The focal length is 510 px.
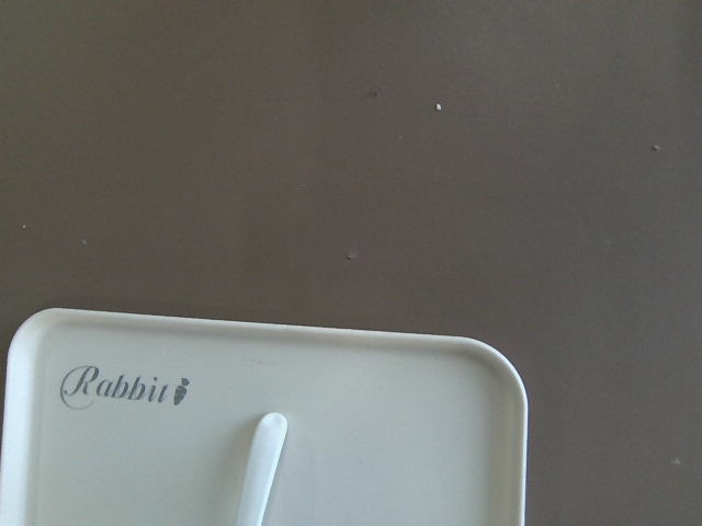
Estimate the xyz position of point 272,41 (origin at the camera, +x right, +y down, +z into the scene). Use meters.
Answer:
(-0.048, -0.132, 0.305)

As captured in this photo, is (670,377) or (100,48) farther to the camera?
(100,48)

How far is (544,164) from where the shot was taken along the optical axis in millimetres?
272

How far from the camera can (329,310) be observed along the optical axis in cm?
29.1

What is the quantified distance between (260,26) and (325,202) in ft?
0.378

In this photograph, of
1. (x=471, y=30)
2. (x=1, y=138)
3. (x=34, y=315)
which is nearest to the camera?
(x=471, y=30)

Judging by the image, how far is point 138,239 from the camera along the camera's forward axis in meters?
0.316

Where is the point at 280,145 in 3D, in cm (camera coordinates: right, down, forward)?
(-4.3, -6.9, 30.1)

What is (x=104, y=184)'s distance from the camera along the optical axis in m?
0.322

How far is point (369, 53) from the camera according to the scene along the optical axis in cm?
29.3

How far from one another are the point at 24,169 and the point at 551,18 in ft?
1.105

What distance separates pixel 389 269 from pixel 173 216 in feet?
0.451

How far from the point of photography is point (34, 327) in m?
0.314

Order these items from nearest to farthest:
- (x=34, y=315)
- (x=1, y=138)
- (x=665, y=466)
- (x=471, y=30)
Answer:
(x=665, y=466) → (x=471, y=30) → (x=34, y=315) → (x=1, y=138)

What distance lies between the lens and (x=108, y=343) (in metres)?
0.313

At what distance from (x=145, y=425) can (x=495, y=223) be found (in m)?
0.237

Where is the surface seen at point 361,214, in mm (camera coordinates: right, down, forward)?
(5, -27, 290)

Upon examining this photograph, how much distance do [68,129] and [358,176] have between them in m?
0.195

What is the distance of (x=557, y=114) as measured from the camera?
0.271 metres

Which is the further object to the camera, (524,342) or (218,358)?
(218,358)

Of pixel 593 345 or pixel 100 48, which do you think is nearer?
pixel 593 345

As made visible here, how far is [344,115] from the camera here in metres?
0.294

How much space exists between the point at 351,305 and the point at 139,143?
16.9cm
